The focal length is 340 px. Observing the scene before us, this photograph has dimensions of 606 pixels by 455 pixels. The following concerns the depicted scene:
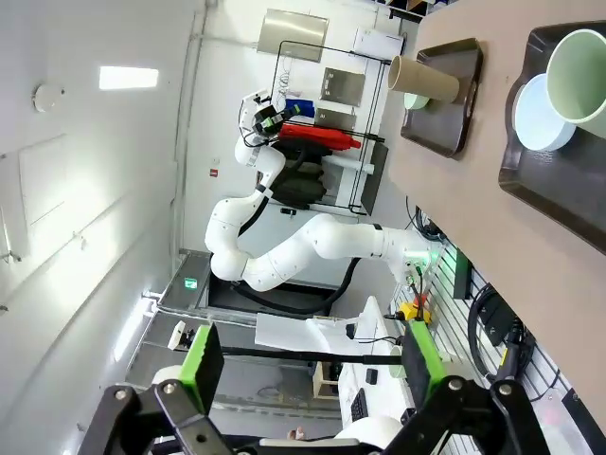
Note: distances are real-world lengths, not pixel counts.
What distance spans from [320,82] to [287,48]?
0.56 m

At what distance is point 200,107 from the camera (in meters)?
3.85

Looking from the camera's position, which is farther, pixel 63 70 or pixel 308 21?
pixel 308 21

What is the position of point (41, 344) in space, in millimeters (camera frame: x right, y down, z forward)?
(-1987, 795, 1962)

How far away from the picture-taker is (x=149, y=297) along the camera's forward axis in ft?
11.79

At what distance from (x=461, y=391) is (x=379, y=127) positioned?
392.2 centimetres

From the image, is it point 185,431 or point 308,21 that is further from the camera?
point 308,21

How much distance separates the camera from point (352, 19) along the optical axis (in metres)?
3.30

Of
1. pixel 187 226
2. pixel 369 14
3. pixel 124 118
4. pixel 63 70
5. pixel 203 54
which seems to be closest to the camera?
pixel 63 70

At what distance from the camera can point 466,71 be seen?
2.146 feet

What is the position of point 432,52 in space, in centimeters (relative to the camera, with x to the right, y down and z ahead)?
(35.0, -51.2, 80.7)

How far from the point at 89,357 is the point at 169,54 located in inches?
126.29

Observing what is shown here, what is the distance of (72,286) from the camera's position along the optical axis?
2341 millimetres

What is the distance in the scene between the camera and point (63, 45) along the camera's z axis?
1655 mm

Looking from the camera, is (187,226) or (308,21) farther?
(187,226)

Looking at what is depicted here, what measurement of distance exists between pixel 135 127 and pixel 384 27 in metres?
2.83

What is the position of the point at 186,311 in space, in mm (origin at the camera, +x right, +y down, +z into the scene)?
(-1349, 822, 3693)

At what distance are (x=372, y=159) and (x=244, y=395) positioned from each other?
8.922 ft

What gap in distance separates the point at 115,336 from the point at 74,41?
2.74 meters

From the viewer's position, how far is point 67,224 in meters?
2.20

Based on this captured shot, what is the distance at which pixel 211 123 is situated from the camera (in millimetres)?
3925

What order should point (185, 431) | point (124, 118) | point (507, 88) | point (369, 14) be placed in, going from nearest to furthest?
point (185, 431) → point (507, 88) → point (124, 118) → point (369, 14)

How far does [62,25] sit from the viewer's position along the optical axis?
155.8 cm
